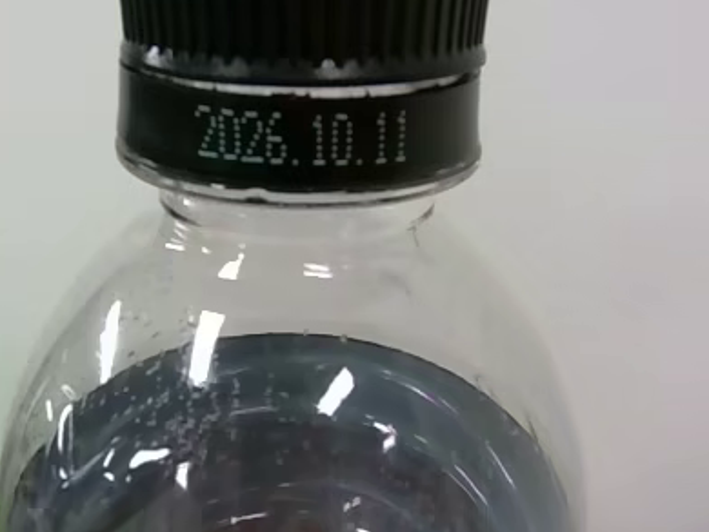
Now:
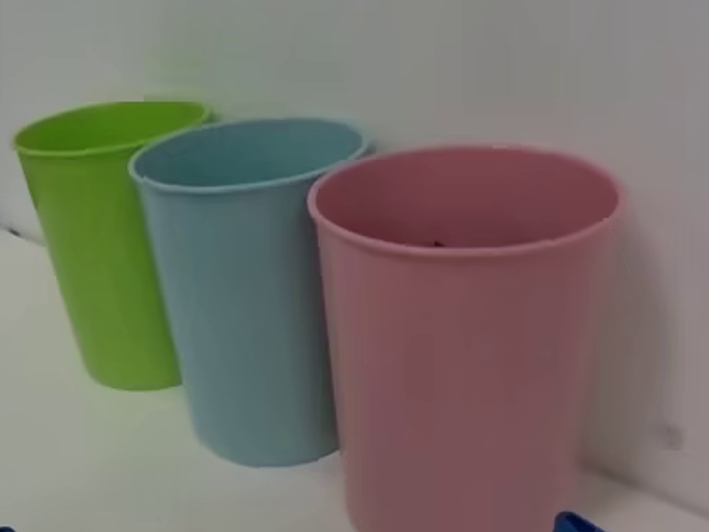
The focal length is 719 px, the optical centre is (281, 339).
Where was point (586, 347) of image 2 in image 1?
out of view
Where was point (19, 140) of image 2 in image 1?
out of view
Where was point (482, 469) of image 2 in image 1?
out of view
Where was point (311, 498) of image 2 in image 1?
out of view
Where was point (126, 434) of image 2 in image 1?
out of view
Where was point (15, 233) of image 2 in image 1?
out of view
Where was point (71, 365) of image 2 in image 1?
out of view
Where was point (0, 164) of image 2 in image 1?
out of view
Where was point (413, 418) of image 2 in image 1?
out of view
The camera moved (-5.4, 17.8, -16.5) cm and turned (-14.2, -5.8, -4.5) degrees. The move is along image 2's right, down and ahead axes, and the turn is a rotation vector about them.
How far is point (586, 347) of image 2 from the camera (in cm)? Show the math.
Same point in image 1: out of view, so can't triangulate
Depth by eye ≈ 37.5 cm
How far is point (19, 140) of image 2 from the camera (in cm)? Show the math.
Same point in image 1: out of view, so can't triangulate
Depth by eye ≈ 58.3 cm
